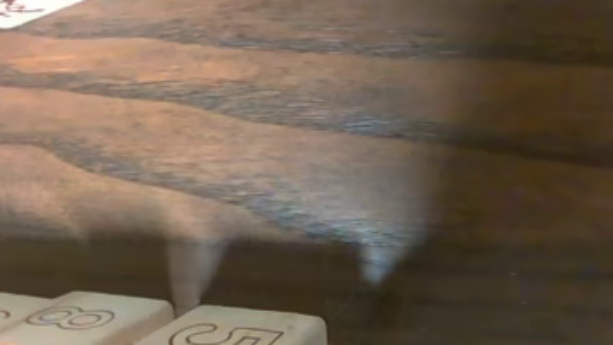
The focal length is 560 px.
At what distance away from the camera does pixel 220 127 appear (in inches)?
4.38

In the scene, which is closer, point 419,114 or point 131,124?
point 419,114

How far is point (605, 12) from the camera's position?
8.4 centimetres

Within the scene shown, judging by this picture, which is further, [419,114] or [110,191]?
[110,191]

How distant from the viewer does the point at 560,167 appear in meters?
0.088

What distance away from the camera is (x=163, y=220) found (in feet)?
0.390

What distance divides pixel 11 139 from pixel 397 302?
97 mm

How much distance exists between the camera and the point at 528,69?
89mm

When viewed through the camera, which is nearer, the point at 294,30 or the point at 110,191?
the point at 294,30

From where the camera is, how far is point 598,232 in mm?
87

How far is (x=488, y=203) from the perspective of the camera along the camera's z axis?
9.3 cm

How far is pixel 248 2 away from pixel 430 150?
0.043 metres

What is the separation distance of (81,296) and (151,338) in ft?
0.114

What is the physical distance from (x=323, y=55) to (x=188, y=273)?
0.053 meters

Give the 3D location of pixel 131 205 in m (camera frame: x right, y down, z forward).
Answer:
(-0.038, 0.007, 0.122)

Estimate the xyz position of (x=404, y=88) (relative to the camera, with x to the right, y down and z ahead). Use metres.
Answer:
(0.017, -0.014, 0.097)

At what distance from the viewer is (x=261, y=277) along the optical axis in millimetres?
111

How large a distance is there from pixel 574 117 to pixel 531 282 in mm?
28

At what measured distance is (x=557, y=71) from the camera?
0.087m

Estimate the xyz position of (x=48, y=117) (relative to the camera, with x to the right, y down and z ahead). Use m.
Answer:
(-0.058, -0.012, 0.128)
